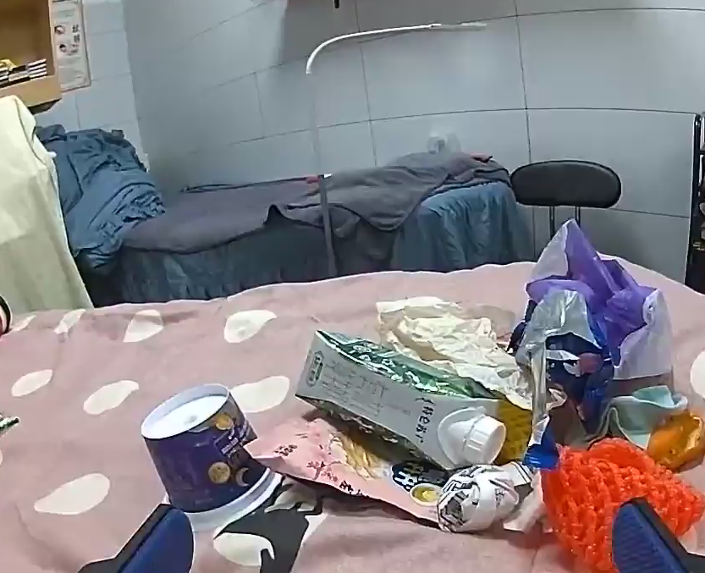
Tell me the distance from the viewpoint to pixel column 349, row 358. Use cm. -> 31.5 cm
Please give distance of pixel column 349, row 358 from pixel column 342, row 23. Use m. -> 1.776 m
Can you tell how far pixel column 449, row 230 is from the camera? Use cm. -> 114.0 cm
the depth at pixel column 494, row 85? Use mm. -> 1488 mm
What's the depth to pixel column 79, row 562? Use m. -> 0.258 m
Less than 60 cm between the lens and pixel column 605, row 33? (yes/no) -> no
